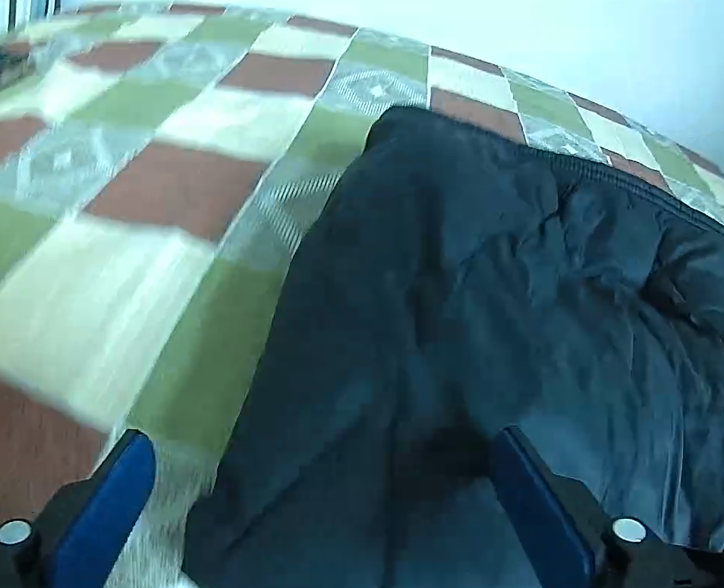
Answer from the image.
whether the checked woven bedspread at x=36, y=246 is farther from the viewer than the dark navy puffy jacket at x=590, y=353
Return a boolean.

True

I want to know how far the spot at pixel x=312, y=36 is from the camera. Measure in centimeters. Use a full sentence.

The spot at pixel x=312, y=36 lies at roughly 51.2 centimeters from the camera.

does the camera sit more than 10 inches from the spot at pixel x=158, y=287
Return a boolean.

False

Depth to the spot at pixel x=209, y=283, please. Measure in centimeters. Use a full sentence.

The z-distance from the camera to the spot at pixel x=209, y=283 is 21.9 centimeters.

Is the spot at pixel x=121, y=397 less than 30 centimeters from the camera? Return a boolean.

True

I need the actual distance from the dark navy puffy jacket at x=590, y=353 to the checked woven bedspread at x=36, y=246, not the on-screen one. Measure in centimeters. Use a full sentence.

The straight-line distance between the dark navy puffy jacket at x=590, y=353 and the checked woven bedspread at x=36, y=246 is 27.3 centimeters.

